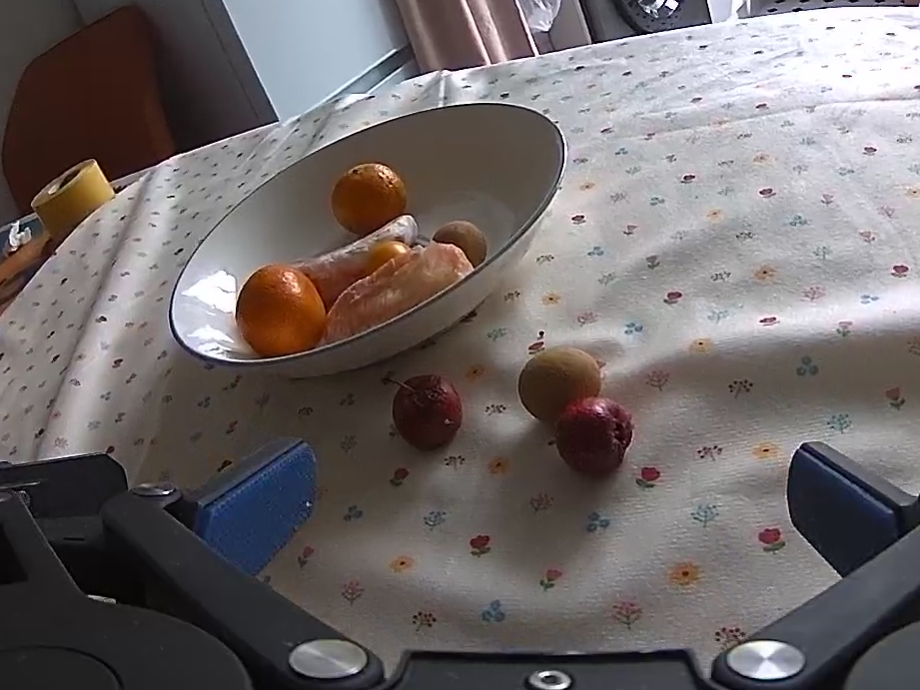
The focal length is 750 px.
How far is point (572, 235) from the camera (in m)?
0.34
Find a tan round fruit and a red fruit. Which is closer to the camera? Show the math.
Tan round fruit: at (557, 375), depth ≈ 24.1 cm
Red fruit: at (590, 429), depth ≈ 21.8 cm
Comparison: 21.8 < 24.1
Closer: red fruit
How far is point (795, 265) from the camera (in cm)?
27.4
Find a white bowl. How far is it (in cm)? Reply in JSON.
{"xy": [485, 164], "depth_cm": 38.0}
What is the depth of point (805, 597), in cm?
17.1
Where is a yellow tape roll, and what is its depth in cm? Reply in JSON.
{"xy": [80, 191], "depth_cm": 58.3}
